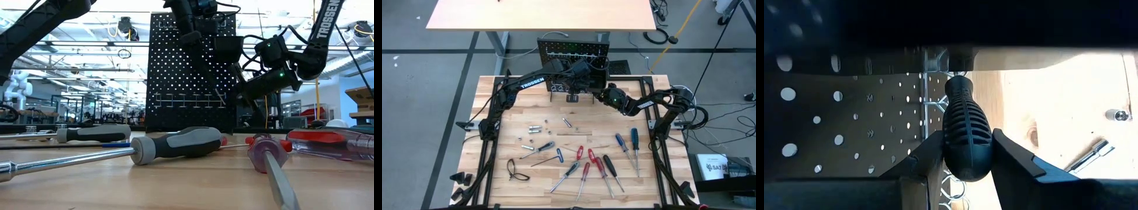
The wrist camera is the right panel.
Comparing the black ribbed handle near x=964, y=134 and the spot at x=900, y=77, the more distant object is the spot at x=900, y=77.
The camera's distance to the spot at x=946, y=126 is greater than its distance to the spot at x=924, y=157 by 3 centimeters.
Looking through the camera, the spot at x=1061, y=97 is about 27 centimeters away.
The spot at x=927, y=147 has a depth from the camera of 8 centimeters.
By my estimate, the spot at x=1020, y=87 is 28 centimeters from the camera.
The z-distance from the camera to the spot at x=1074, y=85 is 26 centimeters.
Measured point to point, the spot at x=900, y=77 and the spot at x=946, y=126 are 9 centimeters apart.
